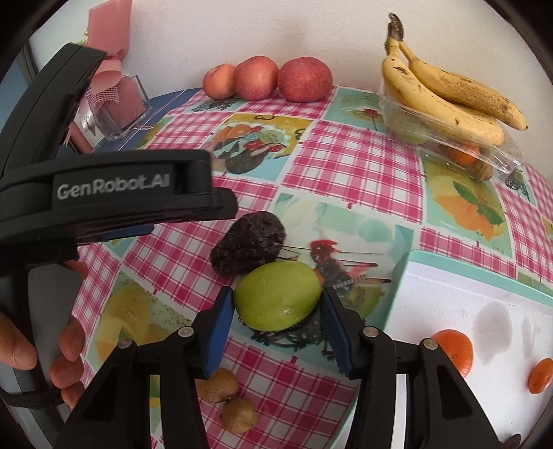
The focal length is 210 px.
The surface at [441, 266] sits 4.1in from the camera.
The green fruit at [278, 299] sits 4.1in from the camera.
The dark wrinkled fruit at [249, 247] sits 5.2in from the camera.
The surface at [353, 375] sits 2.5in from the camera.
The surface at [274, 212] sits 6.6in from the camera.
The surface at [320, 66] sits 8.4in from the camera.
